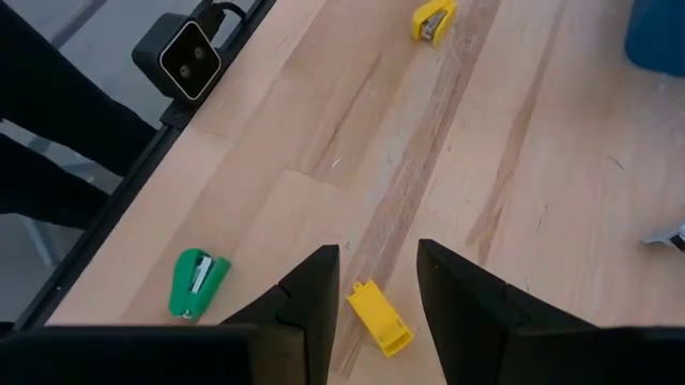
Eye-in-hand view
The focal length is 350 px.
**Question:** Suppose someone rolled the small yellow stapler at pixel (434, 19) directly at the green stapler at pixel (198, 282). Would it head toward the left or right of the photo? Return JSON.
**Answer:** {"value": "left"}

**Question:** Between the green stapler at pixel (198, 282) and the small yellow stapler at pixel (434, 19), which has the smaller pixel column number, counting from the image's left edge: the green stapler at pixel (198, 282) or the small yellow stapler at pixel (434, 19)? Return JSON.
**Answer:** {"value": "the green stapler"}

